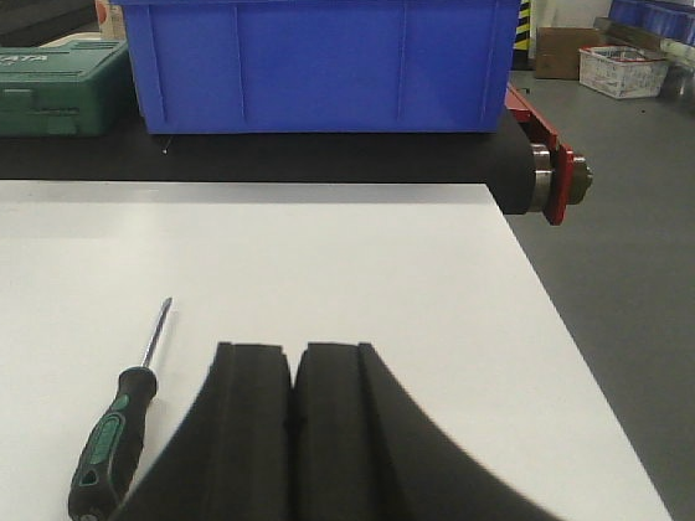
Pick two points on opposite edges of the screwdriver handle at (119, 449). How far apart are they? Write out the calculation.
True span ~ 2.9 cm
Endpoints: (90, 437), (138, 457)
Span in pixels = sqrt((138 - 90)**2 + (457 - 437)**2) = 52 px
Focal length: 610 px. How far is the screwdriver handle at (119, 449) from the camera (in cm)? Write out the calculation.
Depth = focal length * true span / span in pixels = 610 * 2.9 / 52 = 34.0 cm
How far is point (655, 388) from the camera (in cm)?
147.1
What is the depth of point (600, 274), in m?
1.94
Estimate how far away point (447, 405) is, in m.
0.40
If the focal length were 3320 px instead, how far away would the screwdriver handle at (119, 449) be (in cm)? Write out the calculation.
Depth = focal length * true span / span in pixels = 3320 * 2.9 / 52 = 185.2 cm
